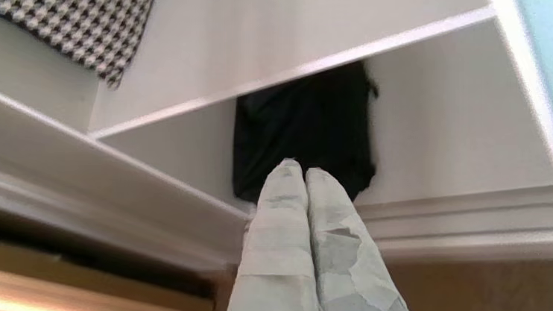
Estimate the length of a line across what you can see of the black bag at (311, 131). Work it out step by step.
Real size ~ 30.7 cm
Endpoints: (234, 134), (368, 130)
Size in the image = sqrt((368 - 234)**2 + (134 - 130)**2) = 134 px
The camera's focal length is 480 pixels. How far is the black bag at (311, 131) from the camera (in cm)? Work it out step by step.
Distance = focal length * real size / size in the image = 480 * 30.7 / 134 = 110.0 cm
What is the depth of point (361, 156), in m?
0.951
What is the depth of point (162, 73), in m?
0.721
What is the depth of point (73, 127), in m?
0.787
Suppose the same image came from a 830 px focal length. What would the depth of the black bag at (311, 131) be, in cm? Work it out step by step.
Distance = focal length * real size / size in the image = 830 * 30.7 / 134 = 190.2 cm
